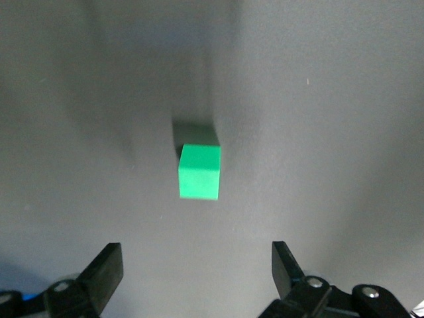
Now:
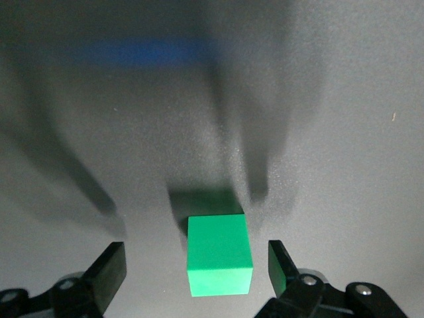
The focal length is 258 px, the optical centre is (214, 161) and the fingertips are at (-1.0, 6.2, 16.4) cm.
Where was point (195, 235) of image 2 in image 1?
[186, 153]
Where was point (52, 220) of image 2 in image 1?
[90, 138]
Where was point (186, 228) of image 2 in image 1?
[181, 151]
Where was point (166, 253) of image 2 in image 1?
[166, 178]
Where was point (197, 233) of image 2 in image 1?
[188, 152]
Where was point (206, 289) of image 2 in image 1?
[190, 190]
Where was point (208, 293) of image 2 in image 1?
[191, 195]
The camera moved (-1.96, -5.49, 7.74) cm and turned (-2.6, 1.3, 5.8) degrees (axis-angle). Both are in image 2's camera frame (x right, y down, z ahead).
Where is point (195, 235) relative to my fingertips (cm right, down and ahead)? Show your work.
Match in image 1: (186, 153)
Lens distortion: small
With the camera's turn undone = (186, 153) rotated by (2.6, -1.3, -5.8) degrees = (179, 144)
Shift in y = 144 - 235 = -91 px
Pixels from centre = 144 - 161 = -17 px
Depth = (focal length × move down - pixels from centre × move ahead) / shift = (258 × (-5.49) - (-17) × 7.74) / (-91) = (-1416.42 - (-131.58)) / (-91) = -1284.84 / (-91) = 14.1 cm
Right of the camera = (x - centre x) × depth / focal length = (195 - 214) × 14.1 / 258 = -1.0 cm
Down from the camera = (y - centre y) × depth / focal length = (235 - 161) × 14.1 / 258 = 4.0 cm
From the fingertips = (right, down, depth) - fingertips = (-1.0, 4.0, 14.1) - (-1.0, 6.2, 16.4) = (0.0, -2.2, -2.3) cm
Between the fingers? no
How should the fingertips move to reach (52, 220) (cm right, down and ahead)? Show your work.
Match in image 1: (90, 138)
Lens distortion: small
With the camera's turn undone = (90, 138) rotated by (2.6, -1.3, -5.8) degrees = (80, 139)
Shift in y = 139 - 220 = -81 px
Pixels from centre = 139 - 161 = -22 px
Depth = (focal length × move down - pixels from centre × move ahead) / shift = (258 × (-5.49) - (-22) × 7.74) / (-81) = (-1416.42 - (-170.28)) / (-81) = -1246.14 / (-81) = 15.4 cm
Right of the camera = (x - centre x) × depth / focal length = (52 - 214) × 15.4 / 258 = -9.7 cm
Down from the camera = (y - centre y) × depth / focal length = (220 - 161) × 15.4 / 258 = 3.5 cm
From the fingertips = (right, down, depth) - fingertips = (-9.7, 3.5, 15.4) - (-1.0, 6.2, 16.4) = (-8.7, -2.7, -1.0) cm
Between the fingers? no
